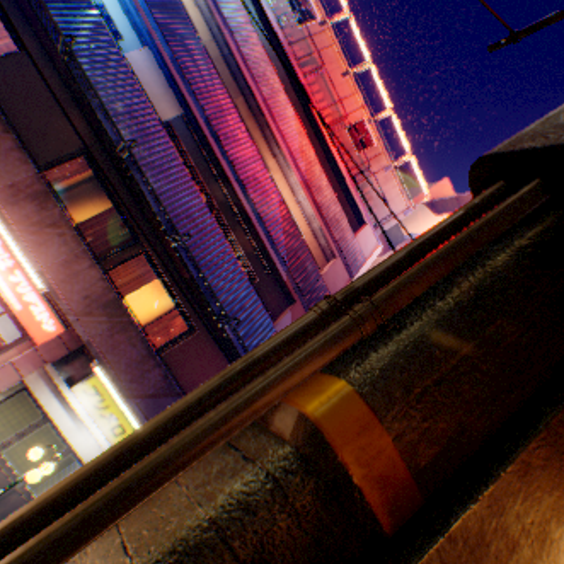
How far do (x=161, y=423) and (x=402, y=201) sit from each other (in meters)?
24.3

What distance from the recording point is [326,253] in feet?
74.2

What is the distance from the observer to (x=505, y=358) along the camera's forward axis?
3.66m

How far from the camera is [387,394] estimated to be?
3.36m

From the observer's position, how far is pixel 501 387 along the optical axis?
12.0 ft

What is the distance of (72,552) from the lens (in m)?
3.00

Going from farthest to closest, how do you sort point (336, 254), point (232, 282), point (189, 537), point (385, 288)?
point (336, 254), point (232, 282), point (385, 288), point (189, 537)

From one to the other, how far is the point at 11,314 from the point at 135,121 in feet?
19.3

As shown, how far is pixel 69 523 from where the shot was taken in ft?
9.88

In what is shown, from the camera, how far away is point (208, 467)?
11.7 feet

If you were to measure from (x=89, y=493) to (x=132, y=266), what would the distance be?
520 inches

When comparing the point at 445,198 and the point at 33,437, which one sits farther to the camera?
the point at 445,198

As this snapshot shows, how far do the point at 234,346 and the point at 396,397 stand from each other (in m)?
12.6

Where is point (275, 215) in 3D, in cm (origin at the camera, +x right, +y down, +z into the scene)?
(-9, -228, 1894)

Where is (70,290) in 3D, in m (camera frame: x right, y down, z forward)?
(-4.95, 0.21, 14.11)

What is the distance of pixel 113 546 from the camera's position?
3.31m

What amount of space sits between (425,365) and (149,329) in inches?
545

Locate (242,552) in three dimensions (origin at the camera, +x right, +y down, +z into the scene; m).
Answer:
(-0.19, 1.47, 3.01)

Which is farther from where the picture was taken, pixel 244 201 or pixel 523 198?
pixel 244 201

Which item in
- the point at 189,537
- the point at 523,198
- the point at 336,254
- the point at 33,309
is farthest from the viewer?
the point at 336,254

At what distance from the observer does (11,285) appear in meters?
14.6

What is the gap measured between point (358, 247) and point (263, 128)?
245 inches

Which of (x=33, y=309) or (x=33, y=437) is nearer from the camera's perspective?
(x=33, y=309)
